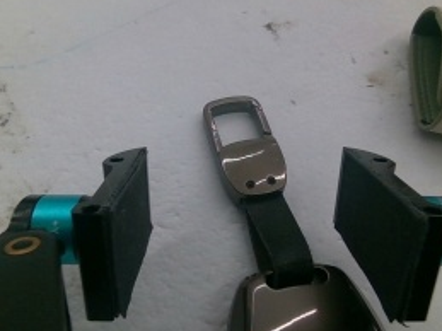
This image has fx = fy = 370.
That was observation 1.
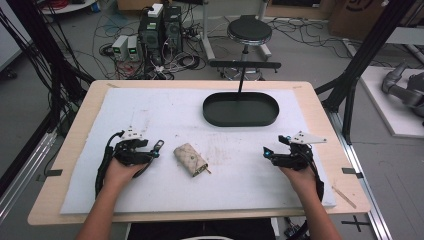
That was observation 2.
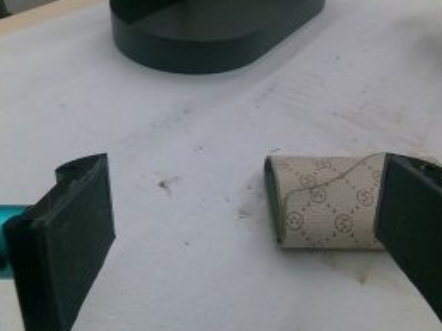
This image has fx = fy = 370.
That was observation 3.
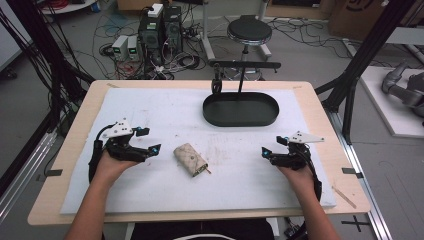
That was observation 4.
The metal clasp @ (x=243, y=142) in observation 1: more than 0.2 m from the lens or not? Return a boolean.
False
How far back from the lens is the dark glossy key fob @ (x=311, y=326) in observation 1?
The z-distance from the camera to the dark glossy key fob @ (x=311, y=326) in observation 1 is 0.079 m.
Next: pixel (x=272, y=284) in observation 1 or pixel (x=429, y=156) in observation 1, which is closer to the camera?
For pixel (x=272, y=284) in observation 1 versus pixel (x=429, y=156) in observation 1, closer to the camera is pixel (x=272, y=284) in observation 1.
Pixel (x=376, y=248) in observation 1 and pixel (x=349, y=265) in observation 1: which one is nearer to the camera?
Weighing pixel (x=376, y=248) in observation 1 against pixel (x=349, y=265) in observation 1 for camera distance, the nearer is pixel (x=376, y=248) in observation 1.
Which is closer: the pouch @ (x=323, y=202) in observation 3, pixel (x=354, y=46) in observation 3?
Of the two, the pouch @ (x=323, y=202) in observation 3 and pixel (x=354, y=46) in observation 3, the one nearest the camera is the pouch @ (x=323, y=202) in observation 3.
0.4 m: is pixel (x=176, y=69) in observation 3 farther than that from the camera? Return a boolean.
False
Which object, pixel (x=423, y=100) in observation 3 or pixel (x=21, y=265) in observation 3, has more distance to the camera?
Depth comparison of pixel (x=423, y=100) in observation 3 and pixel (x=21, y=265) in observation 3: the farther is pixel (x=423, y=100) in observation 3.
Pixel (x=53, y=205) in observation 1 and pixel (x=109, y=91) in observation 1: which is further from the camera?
Of pixel (x=53, y=205) in observation 1 and pixel (x=109, y=91) in observation 1, the more distant from the viewpoint is pixel (x=109, y=91) in observation 1.
